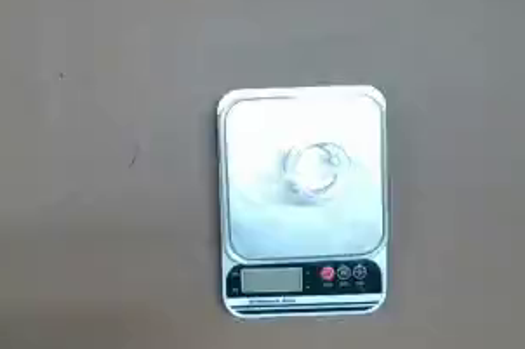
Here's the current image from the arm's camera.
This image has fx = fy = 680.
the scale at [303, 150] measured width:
5.6 inches
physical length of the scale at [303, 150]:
8.0 inches
